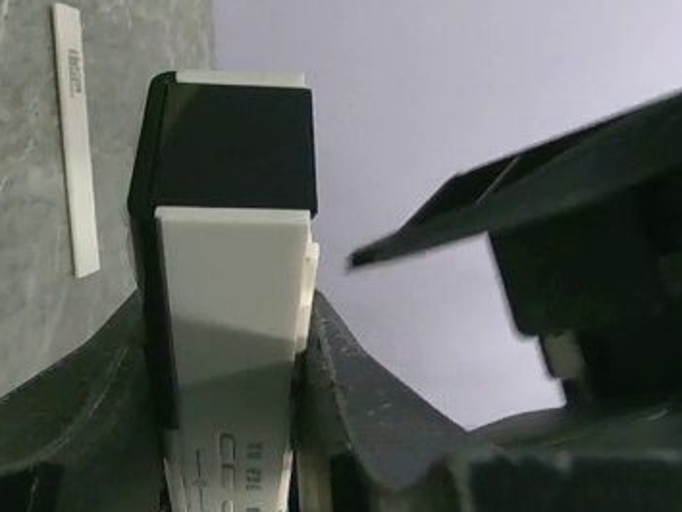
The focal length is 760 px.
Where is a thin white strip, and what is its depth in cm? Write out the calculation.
Location: (68, 33)
Endpoints: (64, 3), (87, 274)
Apparent size = √((87 − 64)² + (274 − 3)²) = 272 px
Actual size ≈ 15.3 cm
Distance from the camera = focal length × actual size / apparent size = 760 × 15.3 / 272 = 42.8 cm
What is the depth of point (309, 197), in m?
0.09
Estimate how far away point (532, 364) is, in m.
0.79
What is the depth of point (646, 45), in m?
0.74
